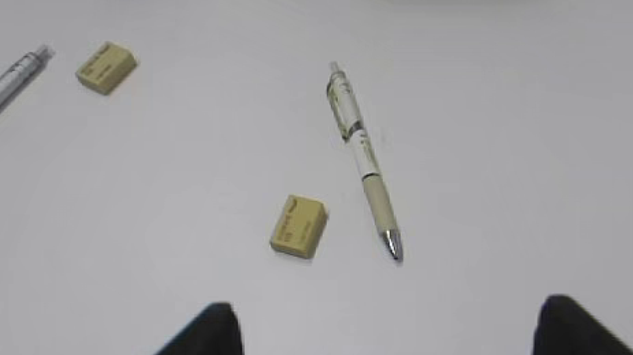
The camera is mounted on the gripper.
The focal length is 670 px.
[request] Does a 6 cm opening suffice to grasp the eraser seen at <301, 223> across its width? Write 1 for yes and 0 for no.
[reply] 1
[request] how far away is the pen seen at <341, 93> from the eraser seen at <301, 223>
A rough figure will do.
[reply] 10 cm
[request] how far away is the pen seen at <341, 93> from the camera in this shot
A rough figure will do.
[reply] 42 cm
